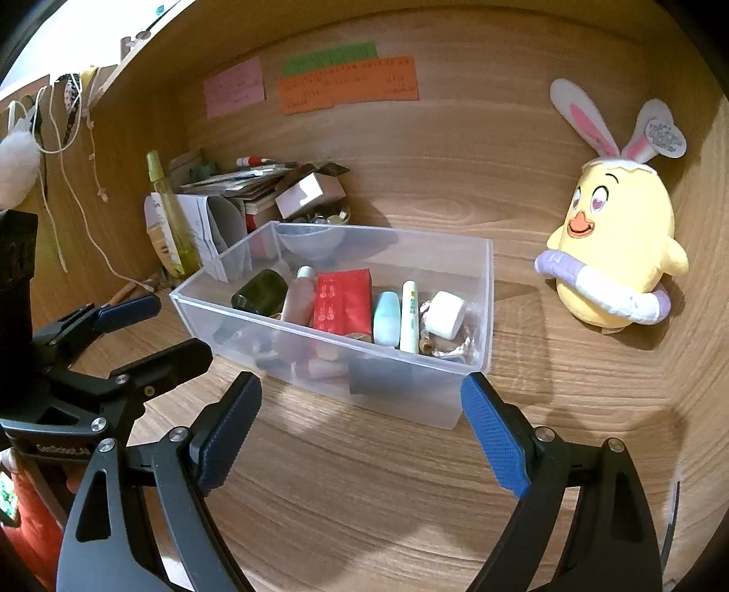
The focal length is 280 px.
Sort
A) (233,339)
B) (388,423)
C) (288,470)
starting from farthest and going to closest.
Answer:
(233,339)
(388,423)
(288,470)

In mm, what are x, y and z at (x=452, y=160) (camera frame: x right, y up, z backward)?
(120, 182, -317)

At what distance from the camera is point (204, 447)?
6.4 centimetres

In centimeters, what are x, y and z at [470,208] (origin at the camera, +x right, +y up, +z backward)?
(15.0, 12.6, -34.4)

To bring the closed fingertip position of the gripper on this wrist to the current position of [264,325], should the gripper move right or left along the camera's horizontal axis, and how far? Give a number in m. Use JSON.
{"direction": "left", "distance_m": 0.062}

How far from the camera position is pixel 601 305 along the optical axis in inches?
6.58

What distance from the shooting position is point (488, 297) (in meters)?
0.174

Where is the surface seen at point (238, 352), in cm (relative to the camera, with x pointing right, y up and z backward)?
(-10.6, -4.4, -22.7)

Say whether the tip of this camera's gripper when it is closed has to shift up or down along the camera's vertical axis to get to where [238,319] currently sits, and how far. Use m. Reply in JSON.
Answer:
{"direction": "up", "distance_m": 0.024}

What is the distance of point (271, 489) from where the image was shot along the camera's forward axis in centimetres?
15.2

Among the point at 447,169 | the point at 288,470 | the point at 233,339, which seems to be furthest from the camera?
the point at 447,169

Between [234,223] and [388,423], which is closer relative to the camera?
[388,423]

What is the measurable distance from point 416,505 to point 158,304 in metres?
0.234

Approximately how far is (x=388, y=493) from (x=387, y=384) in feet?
0.240

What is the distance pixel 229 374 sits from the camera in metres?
0.240

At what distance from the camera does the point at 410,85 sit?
274 millimetres

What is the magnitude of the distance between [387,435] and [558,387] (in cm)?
14.9

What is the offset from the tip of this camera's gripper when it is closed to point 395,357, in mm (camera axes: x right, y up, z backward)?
(18, 8, -14)

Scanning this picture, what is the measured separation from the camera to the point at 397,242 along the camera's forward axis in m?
0.277

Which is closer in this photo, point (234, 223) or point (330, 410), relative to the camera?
point (330, 410)

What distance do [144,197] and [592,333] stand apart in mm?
716

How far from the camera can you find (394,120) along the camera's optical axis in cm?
31.3

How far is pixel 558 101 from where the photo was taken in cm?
20.0

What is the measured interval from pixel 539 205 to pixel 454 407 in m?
0.298

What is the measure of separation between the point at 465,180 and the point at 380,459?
33.3 cm

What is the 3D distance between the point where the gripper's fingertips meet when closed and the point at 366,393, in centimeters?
5.7
